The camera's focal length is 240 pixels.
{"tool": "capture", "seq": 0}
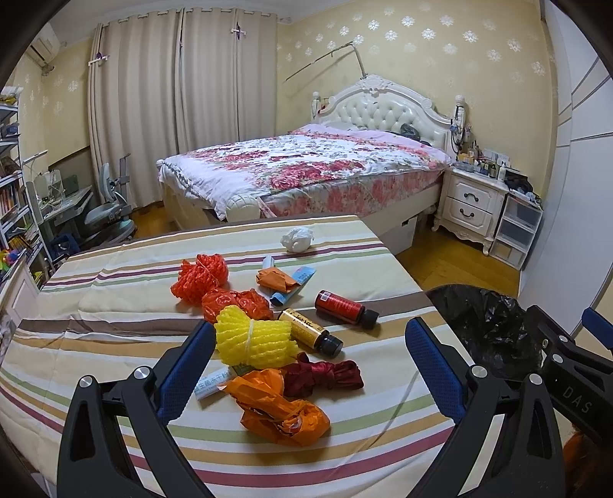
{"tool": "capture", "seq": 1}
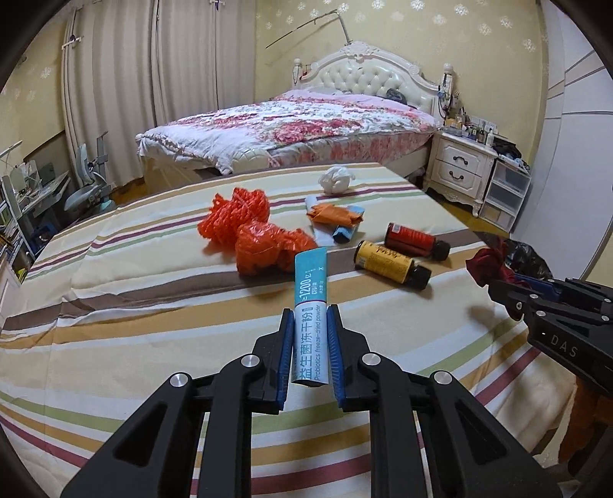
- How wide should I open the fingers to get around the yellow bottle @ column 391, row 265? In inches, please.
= 1.0
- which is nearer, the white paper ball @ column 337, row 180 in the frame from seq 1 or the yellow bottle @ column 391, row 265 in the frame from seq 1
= yellow bottle
